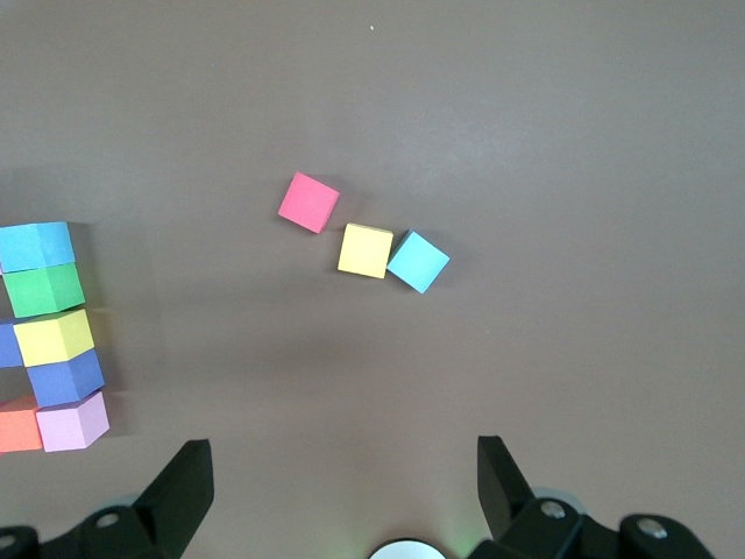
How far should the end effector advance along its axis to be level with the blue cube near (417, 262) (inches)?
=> 17.1
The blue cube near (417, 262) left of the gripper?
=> no
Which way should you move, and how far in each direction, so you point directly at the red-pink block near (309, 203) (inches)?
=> left: 2.8; up: 4.4
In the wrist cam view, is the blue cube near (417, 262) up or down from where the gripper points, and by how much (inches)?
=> up: 1.3
